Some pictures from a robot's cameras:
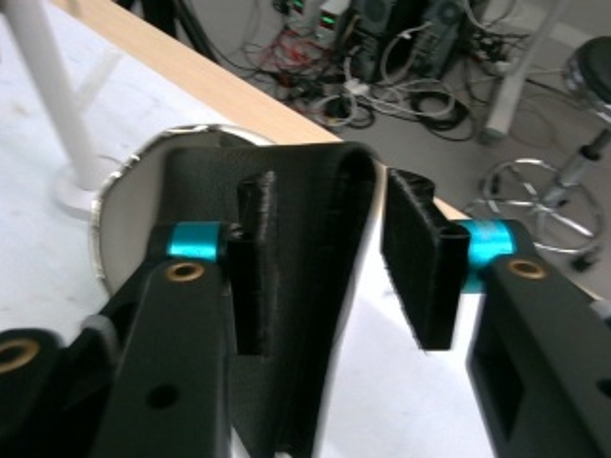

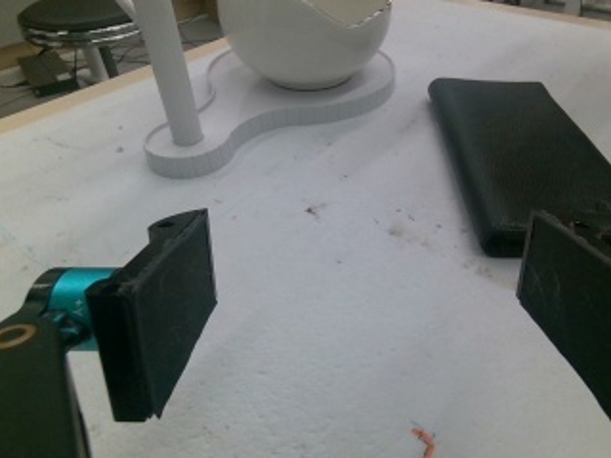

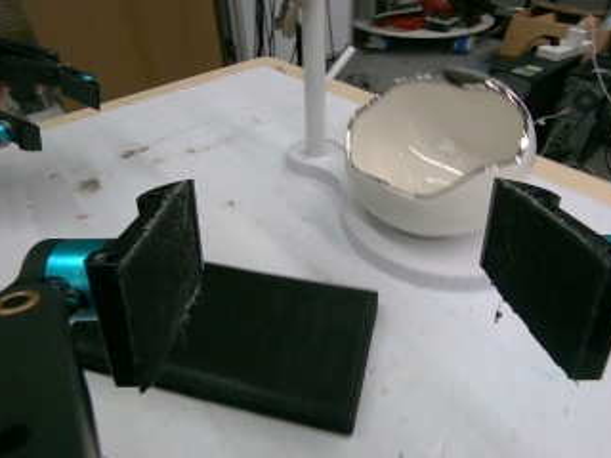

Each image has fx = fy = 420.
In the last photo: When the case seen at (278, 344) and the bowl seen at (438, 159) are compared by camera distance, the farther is the bowl.
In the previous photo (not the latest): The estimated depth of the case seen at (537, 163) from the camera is 24 cm.
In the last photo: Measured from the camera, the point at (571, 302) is 8 cm away.
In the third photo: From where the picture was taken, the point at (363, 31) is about 277 cm away.
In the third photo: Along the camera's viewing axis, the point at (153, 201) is 9 cm out.
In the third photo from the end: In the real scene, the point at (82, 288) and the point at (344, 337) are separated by 19 cm, point to point.
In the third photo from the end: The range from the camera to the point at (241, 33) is 168 cm.
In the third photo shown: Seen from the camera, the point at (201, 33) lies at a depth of 183 cm.
